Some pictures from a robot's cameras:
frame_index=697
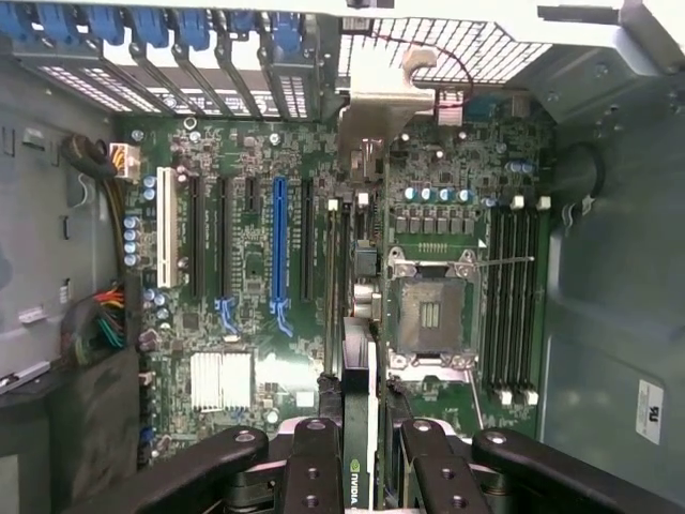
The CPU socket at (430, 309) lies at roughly 324 mm from the camera.
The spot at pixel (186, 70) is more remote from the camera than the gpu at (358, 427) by 90 mm.
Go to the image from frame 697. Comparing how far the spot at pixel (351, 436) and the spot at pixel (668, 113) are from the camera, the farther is the spot at pixel (668, 113).
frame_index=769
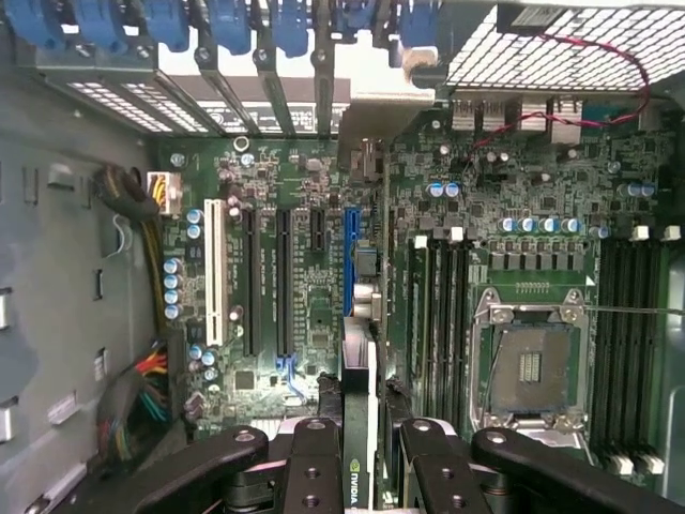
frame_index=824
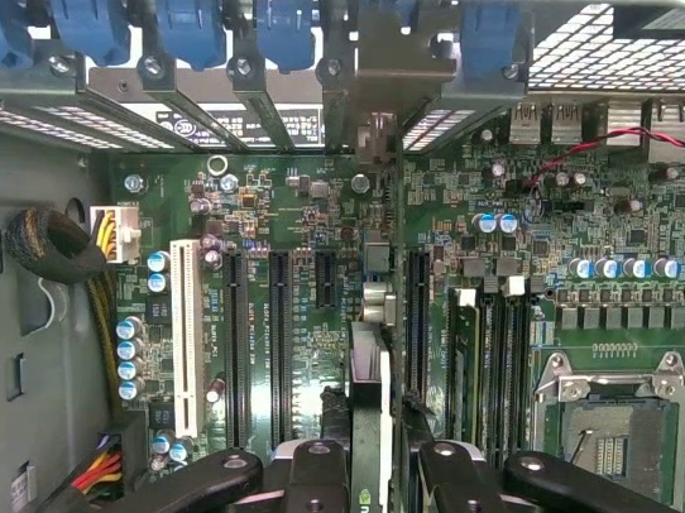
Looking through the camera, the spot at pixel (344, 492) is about 89 mm away.
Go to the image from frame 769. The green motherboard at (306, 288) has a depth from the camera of 261 mm.
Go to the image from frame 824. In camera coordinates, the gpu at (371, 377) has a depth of 130 mm.
